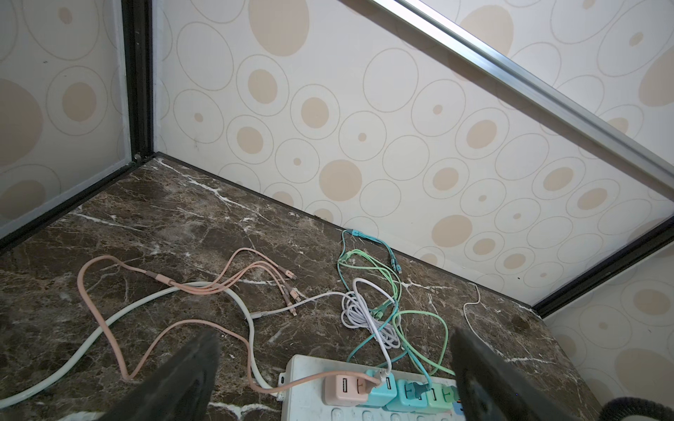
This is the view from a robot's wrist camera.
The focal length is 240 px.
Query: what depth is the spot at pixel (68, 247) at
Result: The spot at pixel (68, 247) sits about 12.3in away.
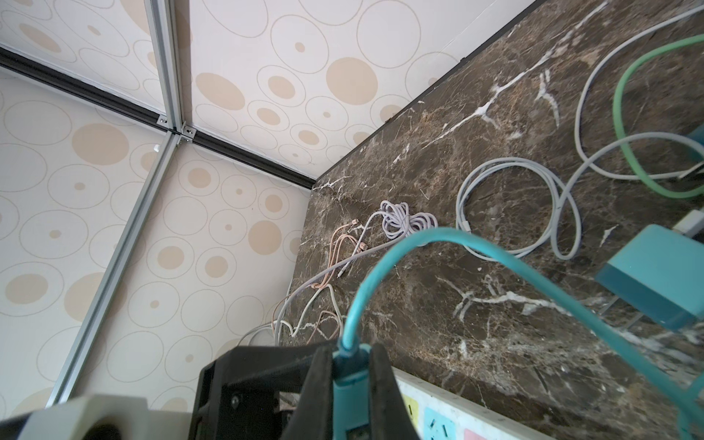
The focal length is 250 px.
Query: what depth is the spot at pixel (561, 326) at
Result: The spot at pixel (561, 326) sits about 7.5in away.
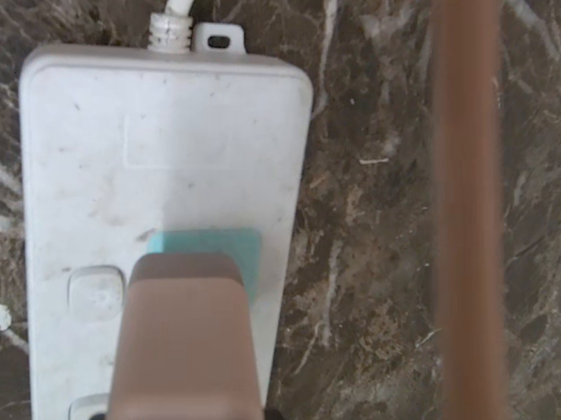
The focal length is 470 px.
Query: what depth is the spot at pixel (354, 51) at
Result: The spot at pixel (354, 51) sits about 6.6in away.
